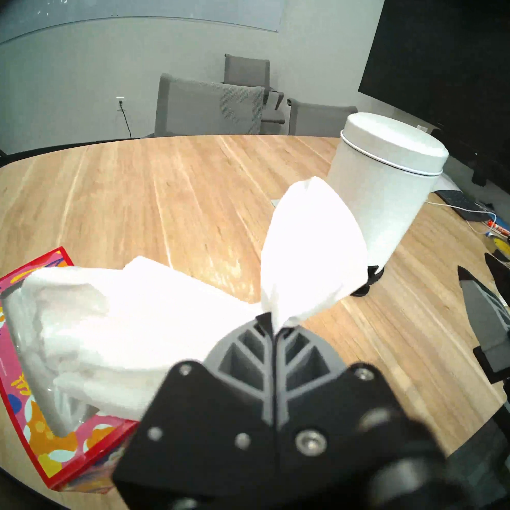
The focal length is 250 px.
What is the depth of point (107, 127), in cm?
212.2
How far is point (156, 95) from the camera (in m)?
2.131
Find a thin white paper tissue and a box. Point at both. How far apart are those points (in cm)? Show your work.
Thin white paper tissue: at (314, 257), depth ≈ 12.1 cm
Box: at (79, 463), depth ≈ 12.8 cm
Gap in the image plane ≈ 21.2 cm
Depth gap = 12.8 − 12.1 = 0.7 cm
Distance = √(gap in the image plane² + depth gap²) = √(21.2² + 0.7²) = 21.2 cm
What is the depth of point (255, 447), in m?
0.050
